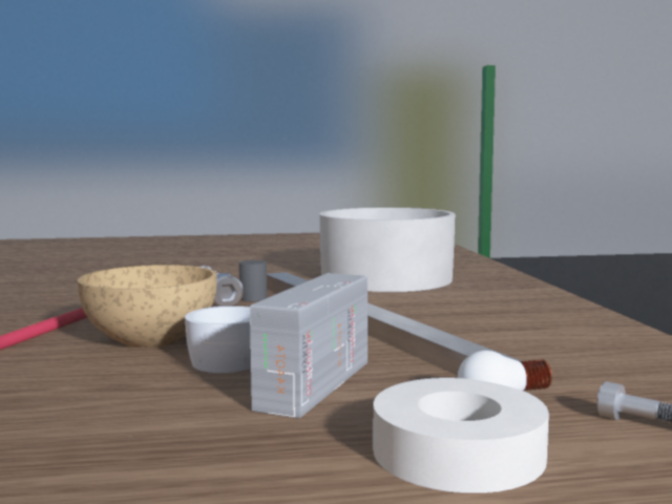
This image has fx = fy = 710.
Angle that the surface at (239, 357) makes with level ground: 80°
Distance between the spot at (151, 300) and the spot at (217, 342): 5.3 cm
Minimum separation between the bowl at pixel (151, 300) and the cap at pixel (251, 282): 8.0 cm
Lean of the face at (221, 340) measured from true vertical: 3°
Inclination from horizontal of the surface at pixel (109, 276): 87°
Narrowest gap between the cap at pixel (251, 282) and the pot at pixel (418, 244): 6.9 cm
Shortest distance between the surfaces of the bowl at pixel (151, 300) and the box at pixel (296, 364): 7.6 cm
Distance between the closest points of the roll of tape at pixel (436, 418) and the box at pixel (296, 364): 3.9 cm
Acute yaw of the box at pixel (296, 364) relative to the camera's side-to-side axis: 68°
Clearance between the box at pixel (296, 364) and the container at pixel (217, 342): 2.8 cm
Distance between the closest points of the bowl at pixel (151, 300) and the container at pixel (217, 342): 0.9 cm
